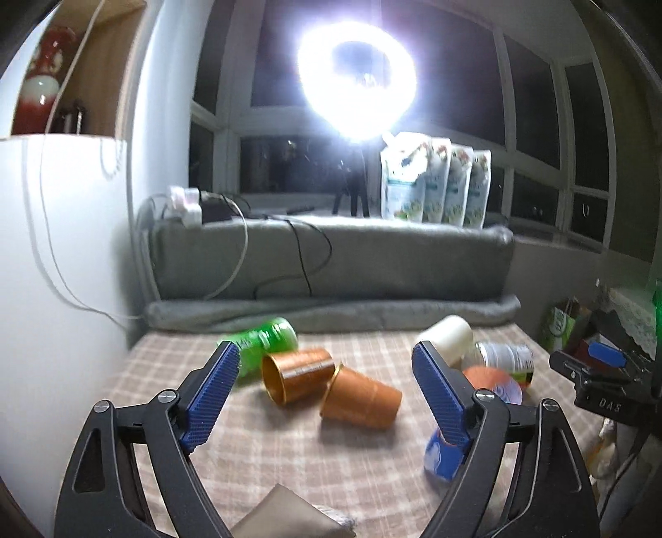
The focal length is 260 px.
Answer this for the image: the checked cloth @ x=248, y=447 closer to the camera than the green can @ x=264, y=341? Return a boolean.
True
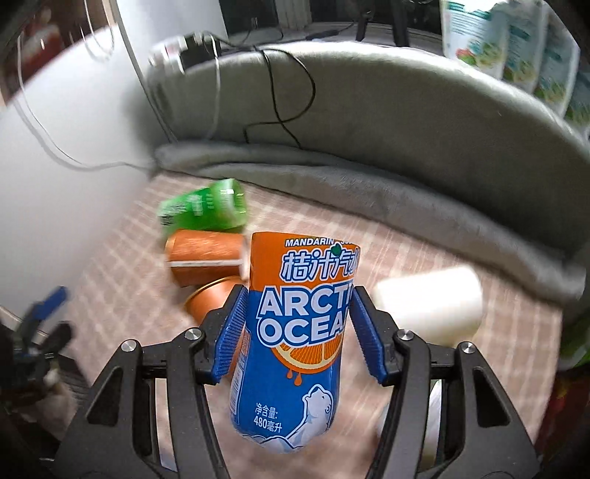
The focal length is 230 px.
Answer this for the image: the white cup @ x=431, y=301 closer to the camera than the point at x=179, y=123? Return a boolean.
True
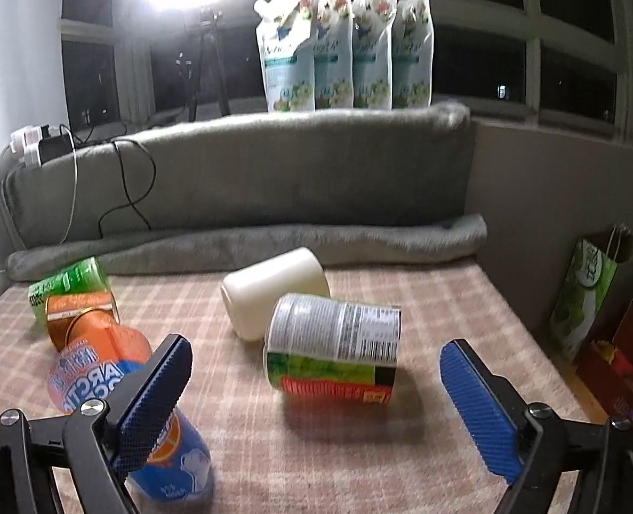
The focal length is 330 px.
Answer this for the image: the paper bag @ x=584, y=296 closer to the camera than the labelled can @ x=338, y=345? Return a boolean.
False
